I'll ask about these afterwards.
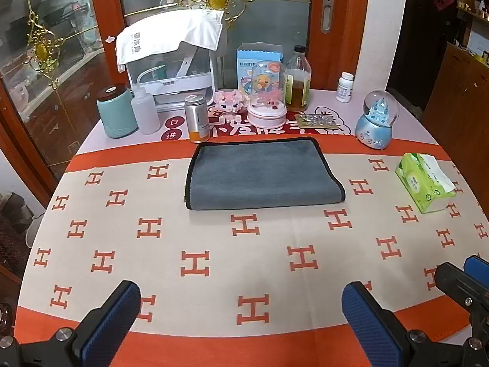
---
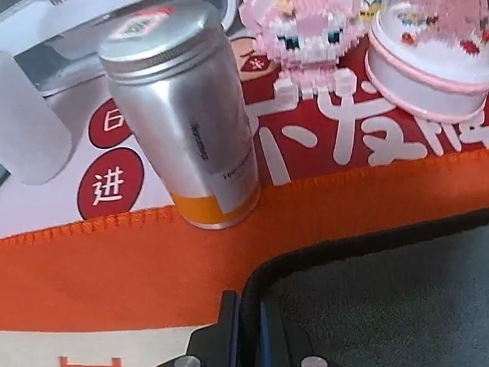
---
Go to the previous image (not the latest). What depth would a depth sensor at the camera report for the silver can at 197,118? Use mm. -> roughly 514 mm
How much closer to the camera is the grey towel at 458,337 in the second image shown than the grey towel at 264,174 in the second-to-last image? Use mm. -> 347 mm
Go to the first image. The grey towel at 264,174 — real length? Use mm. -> roughly 297 mm
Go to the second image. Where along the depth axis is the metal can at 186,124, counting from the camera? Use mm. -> roughly 123 mm
